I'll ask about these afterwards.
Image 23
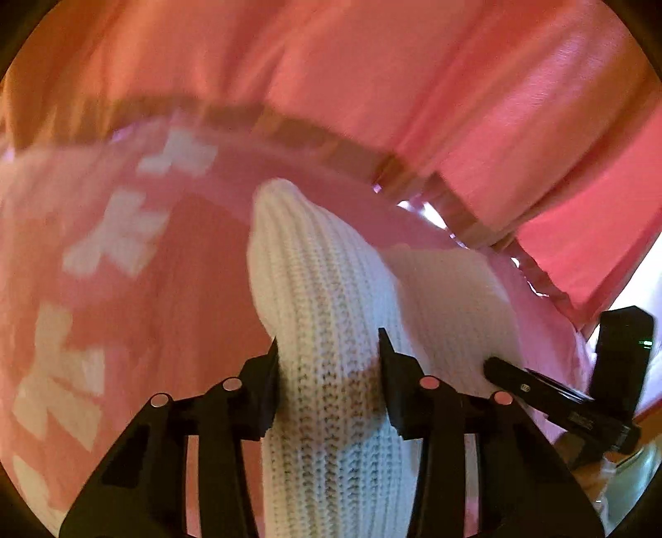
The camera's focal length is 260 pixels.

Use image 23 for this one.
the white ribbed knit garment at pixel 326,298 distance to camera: 111 mm
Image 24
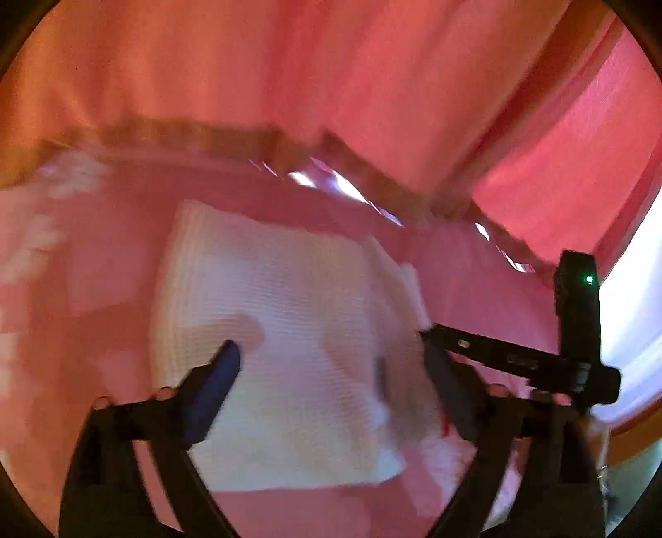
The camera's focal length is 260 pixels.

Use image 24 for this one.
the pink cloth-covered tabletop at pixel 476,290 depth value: 434 mm
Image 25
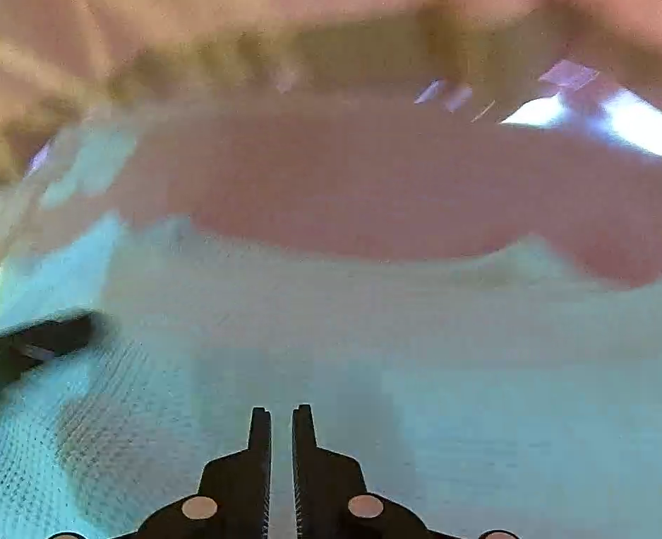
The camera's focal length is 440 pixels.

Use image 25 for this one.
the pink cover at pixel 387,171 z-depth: 243 mm
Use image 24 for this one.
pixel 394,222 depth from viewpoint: 427 mm
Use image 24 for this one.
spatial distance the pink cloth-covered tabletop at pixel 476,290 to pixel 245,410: 444 mm
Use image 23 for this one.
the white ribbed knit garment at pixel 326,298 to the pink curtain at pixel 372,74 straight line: 287 mm
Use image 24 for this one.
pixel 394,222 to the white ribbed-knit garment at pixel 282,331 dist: 295 mm
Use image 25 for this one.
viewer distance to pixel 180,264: 224 mm
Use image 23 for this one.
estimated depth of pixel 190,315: 177 mm
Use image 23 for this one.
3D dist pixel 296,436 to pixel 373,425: 30 mm
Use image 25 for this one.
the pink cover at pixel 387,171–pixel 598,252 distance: 124 mm
